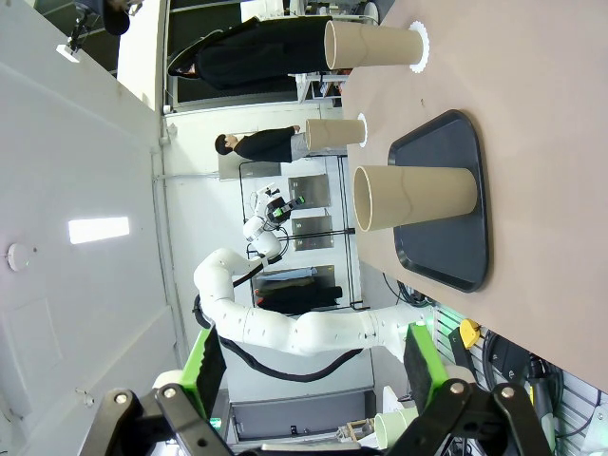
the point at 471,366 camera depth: 70 centimetres
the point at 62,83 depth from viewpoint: 203 centimetres
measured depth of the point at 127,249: 330 centimetres
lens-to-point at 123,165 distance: 331 centimetres
